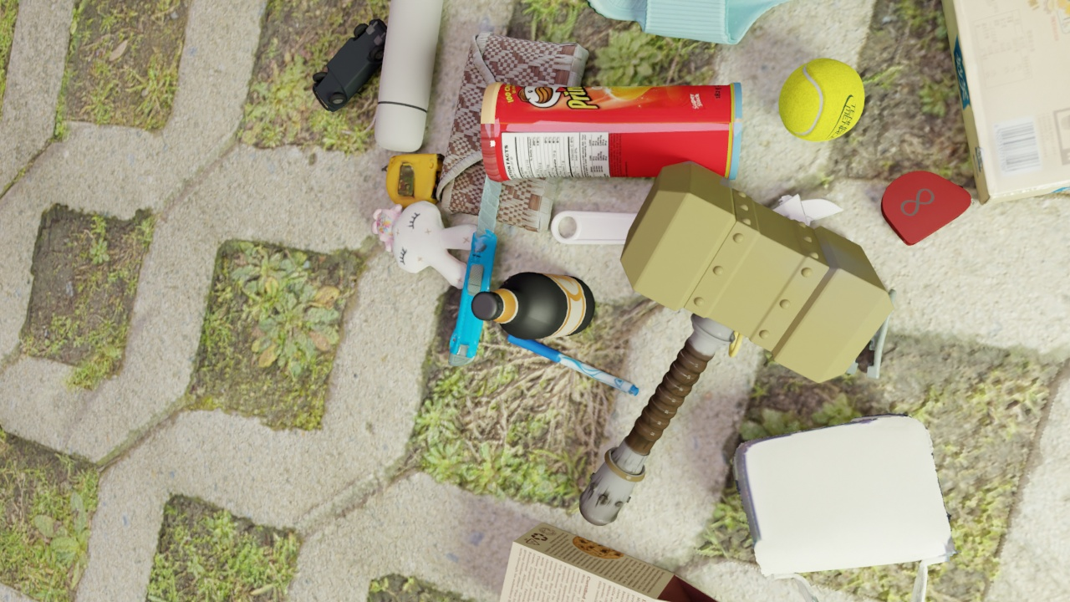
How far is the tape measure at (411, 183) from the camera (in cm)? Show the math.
Edge pixels: (386, 170), (441, 170)
Real size ≈ 5.8 cm
Apparent size = 441 - 386 = 55 px
Focal length ≈ 770 px
Depth = focal length × real size / apparent size = 770 × 5.8 / 55 = 81.2 cm
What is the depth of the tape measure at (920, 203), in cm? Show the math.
Edge pixels: (894, 231), (963, 187)
Real size ≈ 6.6 cm
Apparent size = √((963 - 894)² + (231 - 187)²) = 82 px
Depth = focal length × real size / apparent size = 770 × 6.6 / 82 = 62.0 cm
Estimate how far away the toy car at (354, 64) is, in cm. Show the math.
Edge pixels: (386, 25), (319, 101)
Real size ≈ 11.0 cm
Apparent size = √((386 - 319)² + (101 - 25)²) = 101 px
Depth = focal length × real size / apparent size = 770 × 11.0 / 101 = 83.9 cm
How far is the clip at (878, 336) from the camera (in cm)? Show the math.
Edge pixels: (895, 291), (850, 375)
Real size ≈ 7.9 cm
Apparent size = √((895 - 850)² + (375 - 291)²) = 95 px
Depth = focal length × real size / apparent size = 770 × 7.9 / 95 = 64.0 cm
